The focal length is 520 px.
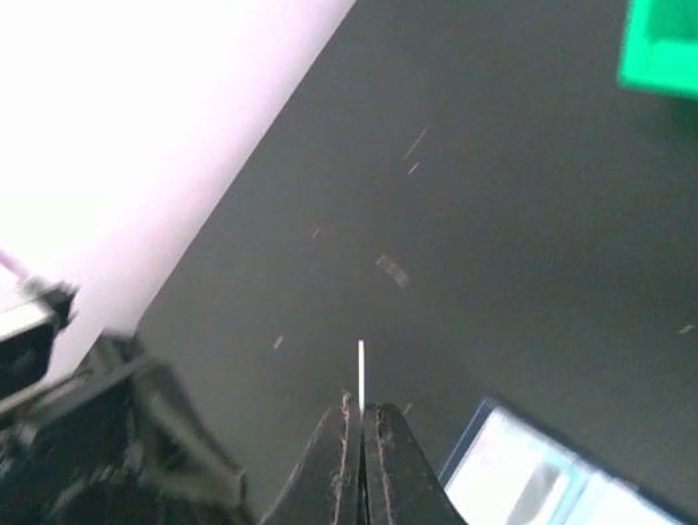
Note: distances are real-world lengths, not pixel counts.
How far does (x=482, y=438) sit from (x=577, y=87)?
0.275m

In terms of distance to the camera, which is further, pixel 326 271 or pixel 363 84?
pixel 363 84

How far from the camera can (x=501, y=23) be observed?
49.1 cm

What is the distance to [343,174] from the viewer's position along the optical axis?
536 mm

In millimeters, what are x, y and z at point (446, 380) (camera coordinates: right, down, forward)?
(67, 80, 360)

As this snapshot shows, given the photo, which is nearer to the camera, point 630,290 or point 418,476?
point 418,476

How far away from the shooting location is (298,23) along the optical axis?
0.721 meters

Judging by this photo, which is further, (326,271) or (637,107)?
(326,271)

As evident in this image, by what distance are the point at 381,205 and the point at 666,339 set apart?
0.259 meters

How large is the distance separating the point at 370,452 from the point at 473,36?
0.512 m

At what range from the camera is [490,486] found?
0.302m

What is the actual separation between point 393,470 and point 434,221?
0.374m

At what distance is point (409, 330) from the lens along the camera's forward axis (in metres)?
0.398

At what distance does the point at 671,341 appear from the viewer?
28.7 cm

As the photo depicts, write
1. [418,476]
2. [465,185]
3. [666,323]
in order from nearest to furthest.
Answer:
[418,476] → [666,323] → [465,185]

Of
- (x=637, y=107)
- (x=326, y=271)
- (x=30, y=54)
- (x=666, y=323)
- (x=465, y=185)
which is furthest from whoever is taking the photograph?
(x=30, y=54)

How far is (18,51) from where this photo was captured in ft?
1.799

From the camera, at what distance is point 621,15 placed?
1.337ft

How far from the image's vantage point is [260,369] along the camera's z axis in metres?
0.481

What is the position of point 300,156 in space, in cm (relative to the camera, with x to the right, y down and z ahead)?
(-5.5, -12.1, 60.0)

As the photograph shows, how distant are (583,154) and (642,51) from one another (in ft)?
0.246

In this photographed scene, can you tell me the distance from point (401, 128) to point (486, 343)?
24.7cm

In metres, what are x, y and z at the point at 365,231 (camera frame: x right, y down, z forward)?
(0.015, -0.028, 0.476)
